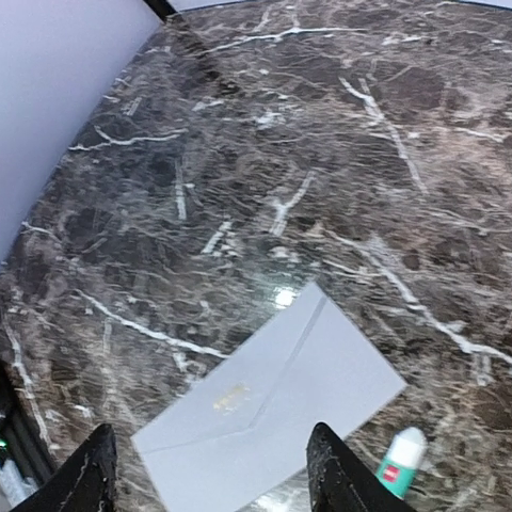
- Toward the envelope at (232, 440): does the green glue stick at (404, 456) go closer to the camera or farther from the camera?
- Farther.
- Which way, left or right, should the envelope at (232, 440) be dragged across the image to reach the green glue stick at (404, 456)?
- Right.
